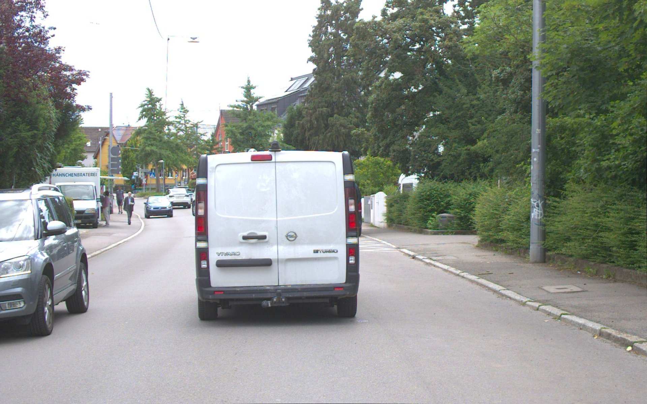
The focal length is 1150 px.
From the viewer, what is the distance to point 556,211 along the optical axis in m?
23.9

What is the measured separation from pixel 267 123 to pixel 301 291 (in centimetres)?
5867

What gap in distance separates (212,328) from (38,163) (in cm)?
1761

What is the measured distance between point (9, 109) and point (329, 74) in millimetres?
51512

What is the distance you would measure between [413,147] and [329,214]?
3029 centimetres

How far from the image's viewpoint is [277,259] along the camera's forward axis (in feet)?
40.5

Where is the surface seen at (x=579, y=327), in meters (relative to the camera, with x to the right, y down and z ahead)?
(2.94, 1.47, 13.15)

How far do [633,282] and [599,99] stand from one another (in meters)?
4.04

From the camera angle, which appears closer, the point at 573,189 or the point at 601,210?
the point at 601,210

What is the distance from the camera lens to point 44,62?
25.7 meters

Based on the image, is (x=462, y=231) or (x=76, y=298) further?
(x=462, y=231)

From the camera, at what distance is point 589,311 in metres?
14.4

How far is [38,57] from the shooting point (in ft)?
80.4

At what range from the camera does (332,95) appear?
74034mm

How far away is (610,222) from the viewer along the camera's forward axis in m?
19.0

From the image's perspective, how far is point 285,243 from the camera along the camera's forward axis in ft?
40.5

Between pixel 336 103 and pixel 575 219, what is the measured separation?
52.8 meters

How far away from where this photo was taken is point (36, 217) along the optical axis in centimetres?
1405

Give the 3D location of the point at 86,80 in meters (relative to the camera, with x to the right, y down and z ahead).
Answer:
(-6.57, -3.25, 32.28)

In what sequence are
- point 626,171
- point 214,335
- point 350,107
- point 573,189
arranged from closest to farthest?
point 214,335 → point 626,171 → point 573,189 → point 350,107

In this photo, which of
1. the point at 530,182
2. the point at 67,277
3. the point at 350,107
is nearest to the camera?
the point at 67,277

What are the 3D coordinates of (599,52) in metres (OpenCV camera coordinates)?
(4.97, -2.57, 20.58)

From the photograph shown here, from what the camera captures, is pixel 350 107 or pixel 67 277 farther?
pixel 350 107
